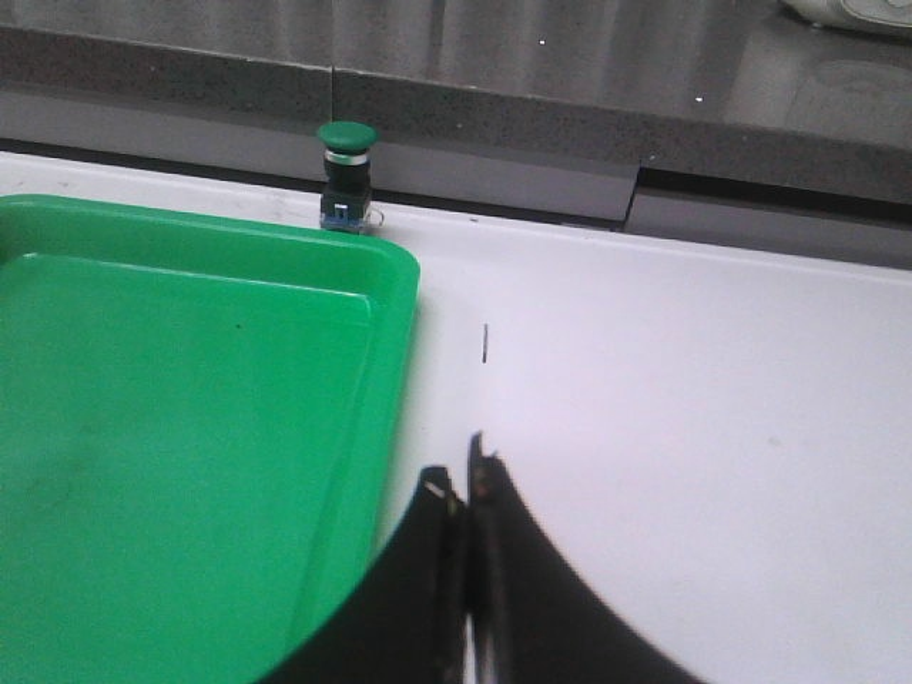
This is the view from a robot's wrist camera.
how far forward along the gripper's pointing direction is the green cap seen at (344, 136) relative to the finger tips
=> The green cap seen at (344, 136) is 14 inches ahead.
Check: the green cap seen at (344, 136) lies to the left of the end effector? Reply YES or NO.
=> YES.
